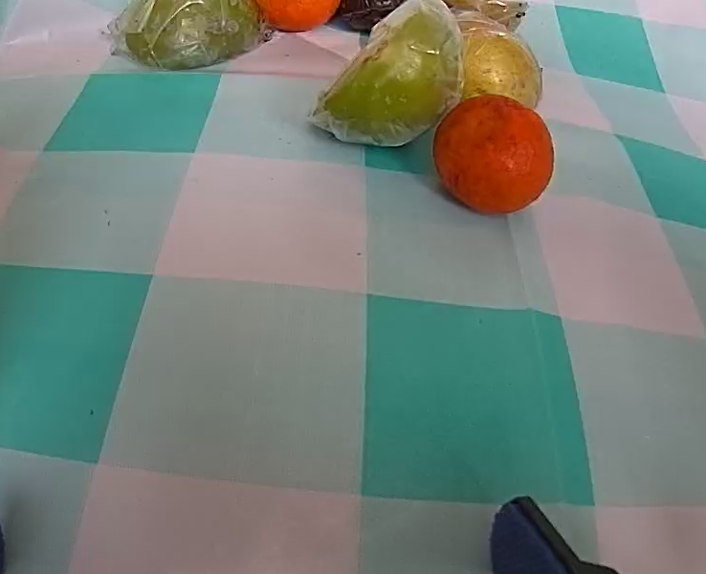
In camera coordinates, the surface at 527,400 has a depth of 14.0 centimetres.
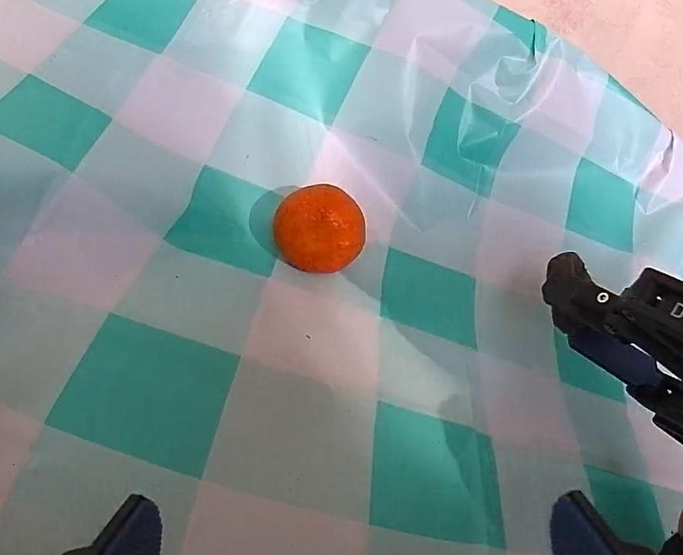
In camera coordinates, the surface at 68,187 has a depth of 18.2 centimetres.
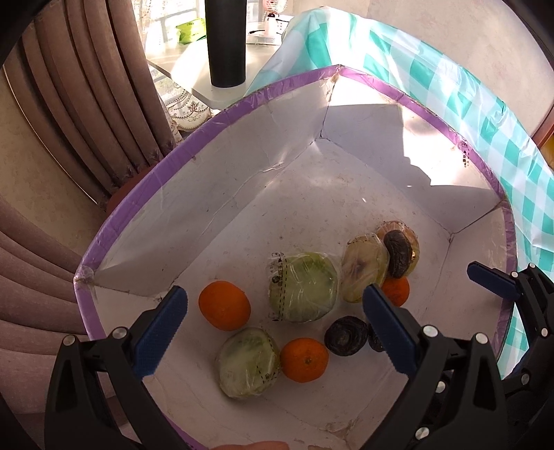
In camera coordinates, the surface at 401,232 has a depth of 16.6 centimetres.
